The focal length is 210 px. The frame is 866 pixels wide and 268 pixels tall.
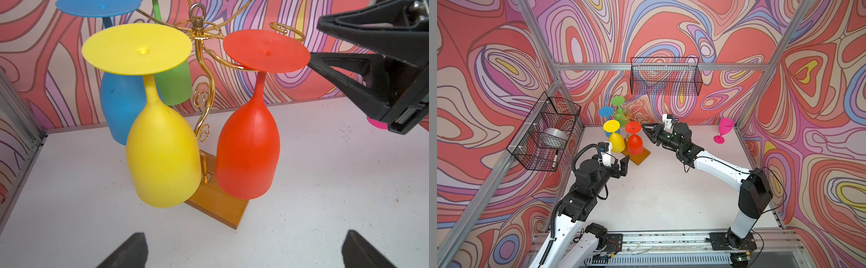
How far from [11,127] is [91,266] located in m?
0.402

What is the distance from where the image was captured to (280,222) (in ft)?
1.361

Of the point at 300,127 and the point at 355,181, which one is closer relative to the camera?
the point at 355,181

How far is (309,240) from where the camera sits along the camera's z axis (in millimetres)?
389

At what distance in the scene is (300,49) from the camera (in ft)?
0.567

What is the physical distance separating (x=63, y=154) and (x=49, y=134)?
118 mm

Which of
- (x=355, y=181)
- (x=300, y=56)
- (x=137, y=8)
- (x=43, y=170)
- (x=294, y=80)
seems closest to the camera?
(x=300, y=56)

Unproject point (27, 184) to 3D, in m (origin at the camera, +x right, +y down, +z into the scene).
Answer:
(-0.384, 0.099, 0.494)

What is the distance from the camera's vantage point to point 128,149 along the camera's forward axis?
219mm

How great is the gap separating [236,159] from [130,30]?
5.87 inches

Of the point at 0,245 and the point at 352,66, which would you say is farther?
the point at 0,245

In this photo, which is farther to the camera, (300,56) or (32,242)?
(32,242)

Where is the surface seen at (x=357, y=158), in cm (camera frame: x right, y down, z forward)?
(39.5, 6.4, 52.1)

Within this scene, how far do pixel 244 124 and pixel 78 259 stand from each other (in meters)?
0.374

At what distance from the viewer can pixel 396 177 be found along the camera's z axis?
47.8cm

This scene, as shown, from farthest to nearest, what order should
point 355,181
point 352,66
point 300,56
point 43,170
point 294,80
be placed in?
point 294,80
point 43,170
point 355,181
point 352,66
point 300,56

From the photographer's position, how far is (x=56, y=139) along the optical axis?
22.98 inches

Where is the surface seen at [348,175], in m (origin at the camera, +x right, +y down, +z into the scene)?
(0.340, 0.099, 0.487)

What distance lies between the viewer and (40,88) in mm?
560

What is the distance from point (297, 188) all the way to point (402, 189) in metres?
0.265

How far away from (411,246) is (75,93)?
83.6 centimetres

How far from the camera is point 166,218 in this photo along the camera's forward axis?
43.1cm

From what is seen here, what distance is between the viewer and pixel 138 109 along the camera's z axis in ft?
0.924
